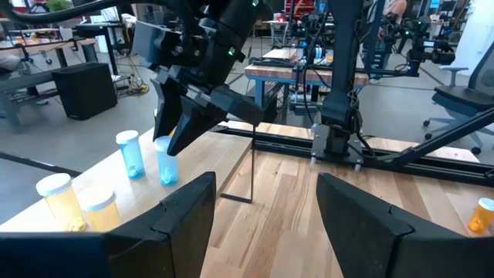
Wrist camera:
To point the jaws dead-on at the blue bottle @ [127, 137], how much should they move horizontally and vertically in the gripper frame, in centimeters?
Left: 16.3 cm / down: 4.8 cm.

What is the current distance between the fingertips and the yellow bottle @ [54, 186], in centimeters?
22.5 cm.

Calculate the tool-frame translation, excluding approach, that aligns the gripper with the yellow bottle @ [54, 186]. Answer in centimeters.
Left: 19.0 cm / down: 6.2 cm.

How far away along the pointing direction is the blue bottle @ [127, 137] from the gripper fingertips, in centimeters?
19.9 cm.

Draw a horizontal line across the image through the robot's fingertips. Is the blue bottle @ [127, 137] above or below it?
Above.

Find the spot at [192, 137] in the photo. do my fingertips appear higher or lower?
Lower.

